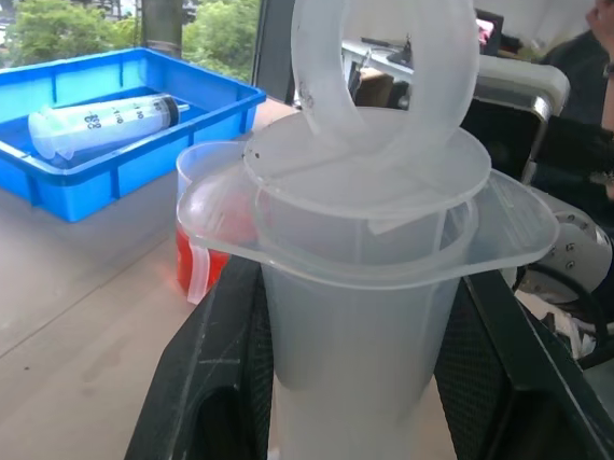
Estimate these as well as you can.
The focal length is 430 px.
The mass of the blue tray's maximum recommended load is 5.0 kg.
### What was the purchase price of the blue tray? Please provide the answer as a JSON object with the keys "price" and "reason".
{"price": null, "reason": "The price of the blue tray cannot be determined from the photo."}

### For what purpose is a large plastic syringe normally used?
It is normally used to draw up, measure and dispense liquids.

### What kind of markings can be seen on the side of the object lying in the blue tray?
Dark printed graduation markings can be seen along its side.

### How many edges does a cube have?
A cube has twelve edges.

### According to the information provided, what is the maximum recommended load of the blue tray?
The maximum recommended load of the blue tray is 5.0 kg.

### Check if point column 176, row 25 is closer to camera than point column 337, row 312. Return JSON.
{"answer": false}

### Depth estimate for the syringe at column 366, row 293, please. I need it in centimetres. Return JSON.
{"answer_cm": 6.3}

